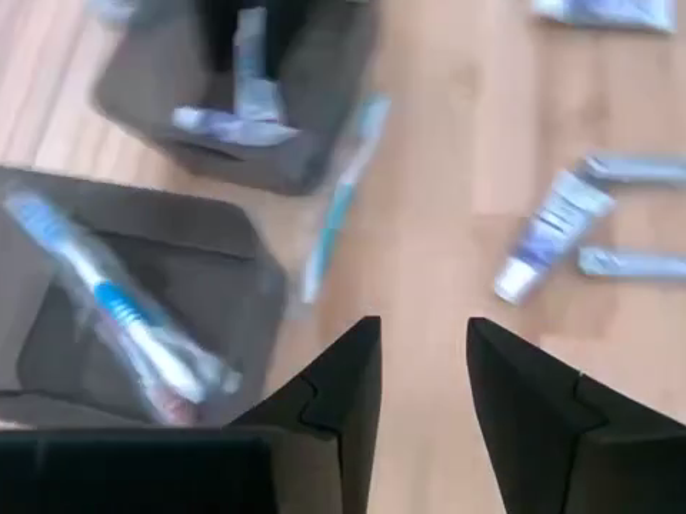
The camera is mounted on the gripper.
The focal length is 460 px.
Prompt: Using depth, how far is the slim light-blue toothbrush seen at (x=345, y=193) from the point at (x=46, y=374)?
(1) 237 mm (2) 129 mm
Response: (1) 237 mm

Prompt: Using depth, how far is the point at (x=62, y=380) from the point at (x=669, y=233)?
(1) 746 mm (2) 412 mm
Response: (2) 412 mm

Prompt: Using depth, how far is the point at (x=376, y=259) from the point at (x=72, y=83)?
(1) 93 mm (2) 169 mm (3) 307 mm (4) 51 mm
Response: (3) 307 mm

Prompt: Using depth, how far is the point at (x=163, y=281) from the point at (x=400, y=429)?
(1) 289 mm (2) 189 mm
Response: (2) 189 mm

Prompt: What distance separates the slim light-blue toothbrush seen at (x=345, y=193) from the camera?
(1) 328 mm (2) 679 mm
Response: (1) 328 mm

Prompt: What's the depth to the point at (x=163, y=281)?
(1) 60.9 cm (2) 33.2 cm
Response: (2) 33.2 cm

